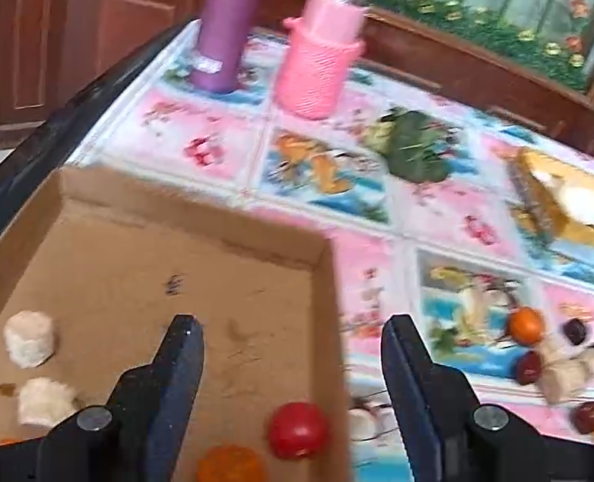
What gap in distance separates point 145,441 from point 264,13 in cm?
137.4

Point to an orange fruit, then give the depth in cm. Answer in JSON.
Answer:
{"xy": [227, 477], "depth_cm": 19.9}

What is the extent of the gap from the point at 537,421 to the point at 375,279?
17.4cm

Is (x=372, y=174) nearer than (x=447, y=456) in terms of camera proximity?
No

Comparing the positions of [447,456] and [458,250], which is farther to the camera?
[458,250]

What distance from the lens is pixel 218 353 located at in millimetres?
277

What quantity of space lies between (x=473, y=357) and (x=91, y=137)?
0.375 metres

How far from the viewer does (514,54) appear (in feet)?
4.461

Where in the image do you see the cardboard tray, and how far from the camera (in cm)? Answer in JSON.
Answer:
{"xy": [141, 247], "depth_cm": 32.1}

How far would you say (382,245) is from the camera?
0.411m

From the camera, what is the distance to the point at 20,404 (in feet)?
0.628

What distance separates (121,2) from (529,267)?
4.406 ft

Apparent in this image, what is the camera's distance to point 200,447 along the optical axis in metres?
0.229

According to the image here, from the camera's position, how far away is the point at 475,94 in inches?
54.80

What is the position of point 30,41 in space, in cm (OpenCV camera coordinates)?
(-86.8, -63.1, 125.4)

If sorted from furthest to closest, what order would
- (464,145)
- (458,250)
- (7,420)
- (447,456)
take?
1. (464,145)
2. (458,250)
3. (7,420)
4. (447,456)

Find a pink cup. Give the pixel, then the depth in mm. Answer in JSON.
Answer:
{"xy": [322, 63], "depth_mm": 498}

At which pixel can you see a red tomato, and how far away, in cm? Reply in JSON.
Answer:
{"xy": [297, 427], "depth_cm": 23.1}

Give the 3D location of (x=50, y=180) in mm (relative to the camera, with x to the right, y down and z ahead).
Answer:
(-172, -40, 295)

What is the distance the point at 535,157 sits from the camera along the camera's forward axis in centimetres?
61.4

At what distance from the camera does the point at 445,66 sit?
4.386 feet
